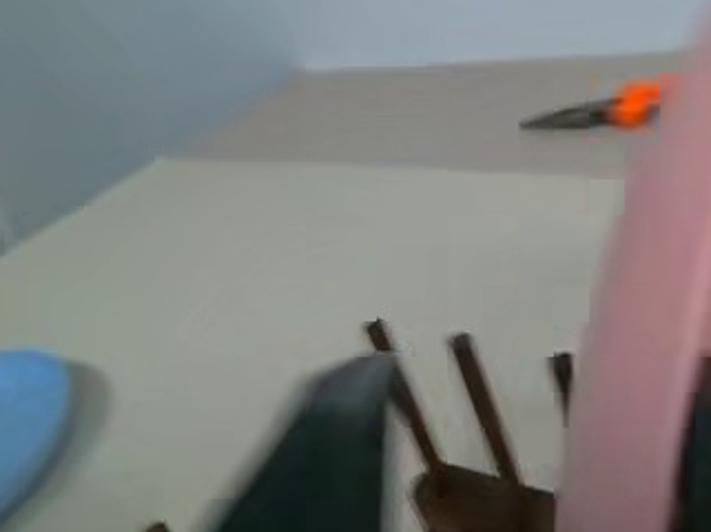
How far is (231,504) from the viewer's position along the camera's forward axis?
7.5cm

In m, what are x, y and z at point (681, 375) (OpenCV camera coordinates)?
(0.028, 0.009, 0.073)

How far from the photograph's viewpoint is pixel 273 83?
0.97m

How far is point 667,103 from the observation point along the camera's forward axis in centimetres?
8.8

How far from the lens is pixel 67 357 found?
0.59m

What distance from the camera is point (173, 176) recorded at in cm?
84.8

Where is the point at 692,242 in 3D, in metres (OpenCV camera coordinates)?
(0.030, -0.002, 0.075)

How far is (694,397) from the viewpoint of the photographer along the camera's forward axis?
7.4 centimetres

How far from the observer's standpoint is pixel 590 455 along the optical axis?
7.9cm

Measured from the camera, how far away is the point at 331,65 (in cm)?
90.4

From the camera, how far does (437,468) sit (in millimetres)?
296

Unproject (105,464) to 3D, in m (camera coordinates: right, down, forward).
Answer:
(-0.128, 0.103, 0.458)
